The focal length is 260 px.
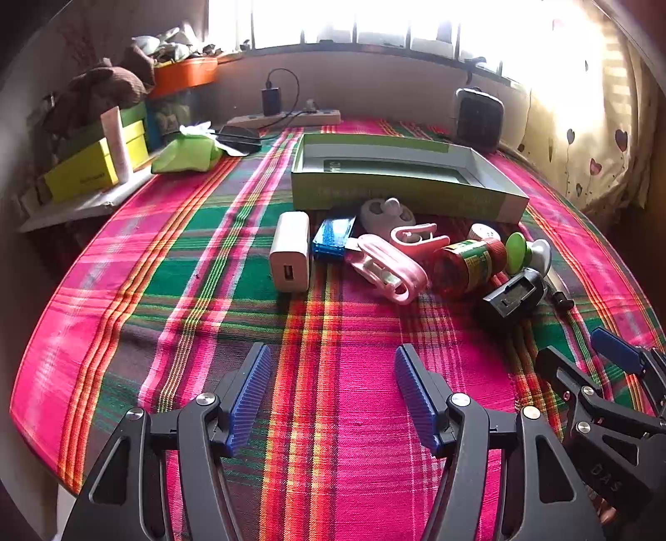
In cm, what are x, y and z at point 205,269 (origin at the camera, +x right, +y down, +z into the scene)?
(-9.1, -1.0, 16.8)

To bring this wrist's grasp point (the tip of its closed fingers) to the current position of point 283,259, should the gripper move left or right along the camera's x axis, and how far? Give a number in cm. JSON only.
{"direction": "left", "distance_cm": 2.5}

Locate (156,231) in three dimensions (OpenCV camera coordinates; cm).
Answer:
(-17.1, -5.0, 20.3)

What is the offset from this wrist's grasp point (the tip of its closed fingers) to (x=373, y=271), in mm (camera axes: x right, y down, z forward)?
(26, -42, 25)

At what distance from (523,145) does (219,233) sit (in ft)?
2.641

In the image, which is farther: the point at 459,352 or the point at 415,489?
the point at 459,352

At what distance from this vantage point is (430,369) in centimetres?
11.8

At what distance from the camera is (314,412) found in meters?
0.104

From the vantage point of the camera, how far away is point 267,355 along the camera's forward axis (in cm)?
11.5

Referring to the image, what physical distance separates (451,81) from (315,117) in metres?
0.401

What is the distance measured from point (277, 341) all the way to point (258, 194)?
171mm

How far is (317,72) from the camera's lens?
50.2 centimetres

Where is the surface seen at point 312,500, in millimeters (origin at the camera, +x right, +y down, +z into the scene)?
(-8, 87, 75)

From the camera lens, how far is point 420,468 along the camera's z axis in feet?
0.275

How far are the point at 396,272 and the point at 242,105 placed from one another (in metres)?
0.716

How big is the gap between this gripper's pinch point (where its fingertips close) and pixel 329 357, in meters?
0.008

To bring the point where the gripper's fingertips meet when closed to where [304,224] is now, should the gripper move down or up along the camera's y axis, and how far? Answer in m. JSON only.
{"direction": "up", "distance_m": 0.069}

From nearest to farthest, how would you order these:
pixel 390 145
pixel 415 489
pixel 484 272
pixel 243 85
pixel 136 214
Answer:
pixel 415 489 < pixel 484 272 < pixel 136 214 < pixel 390 145 < pixel 243 85

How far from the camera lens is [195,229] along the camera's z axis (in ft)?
0.659

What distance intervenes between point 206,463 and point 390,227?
176 millimetres

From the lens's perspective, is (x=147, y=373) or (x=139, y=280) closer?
(x=147, y=373)

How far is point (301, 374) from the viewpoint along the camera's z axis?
11.7 cm

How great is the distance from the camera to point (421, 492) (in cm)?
7.6

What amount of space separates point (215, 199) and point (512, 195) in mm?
302

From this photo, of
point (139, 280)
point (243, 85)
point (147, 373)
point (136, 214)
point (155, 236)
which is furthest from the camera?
point (243, 85)

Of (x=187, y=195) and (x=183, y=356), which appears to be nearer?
(x=183, y=356)

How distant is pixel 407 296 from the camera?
0.141 m
